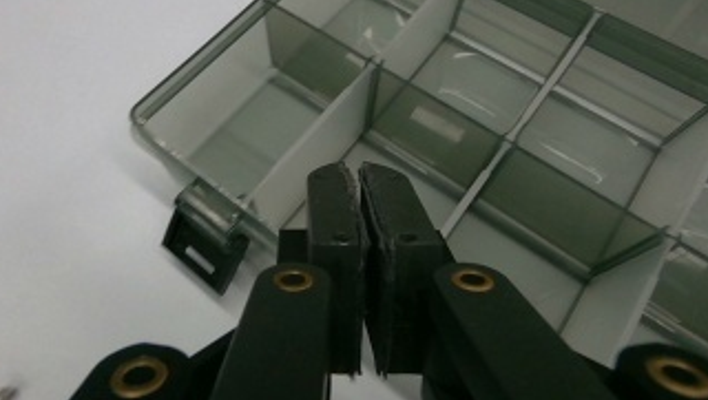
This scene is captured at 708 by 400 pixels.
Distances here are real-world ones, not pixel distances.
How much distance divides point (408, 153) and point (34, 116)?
0.154 metres

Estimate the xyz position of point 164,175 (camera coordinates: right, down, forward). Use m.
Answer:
(-0.073, -0.009, 0.179)

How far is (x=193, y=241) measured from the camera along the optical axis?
154 mm

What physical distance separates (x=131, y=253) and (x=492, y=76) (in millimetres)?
158

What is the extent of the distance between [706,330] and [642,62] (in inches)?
3.47

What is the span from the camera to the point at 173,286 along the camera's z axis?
16.3cm

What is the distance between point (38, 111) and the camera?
0.188m

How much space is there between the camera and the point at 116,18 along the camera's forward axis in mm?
210

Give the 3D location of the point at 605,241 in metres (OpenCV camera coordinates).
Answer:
(0.076, 0.012, 0.153)

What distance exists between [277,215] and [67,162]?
3.63 inches

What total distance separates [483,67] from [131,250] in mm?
158

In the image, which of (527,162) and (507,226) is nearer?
(527,162)

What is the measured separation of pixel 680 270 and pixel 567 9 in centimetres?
9.1

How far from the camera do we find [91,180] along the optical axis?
0.580 feet

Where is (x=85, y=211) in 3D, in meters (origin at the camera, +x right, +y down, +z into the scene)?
(-0.100, 0.004, 0.172)

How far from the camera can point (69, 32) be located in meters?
0.205

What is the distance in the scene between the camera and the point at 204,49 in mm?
153

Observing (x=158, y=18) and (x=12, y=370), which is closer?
(x=12, y=370)

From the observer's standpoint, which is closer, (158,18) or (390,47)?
(390,47)

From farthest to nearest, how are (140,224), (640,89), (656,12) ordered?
(656,12) > (640,89) > (140,224)

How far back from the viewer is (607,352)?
0.118 metres

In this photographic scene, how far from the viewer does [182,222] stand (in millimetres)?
153

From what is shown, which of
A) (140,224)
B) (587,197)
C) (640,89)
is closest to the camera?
(587,197)
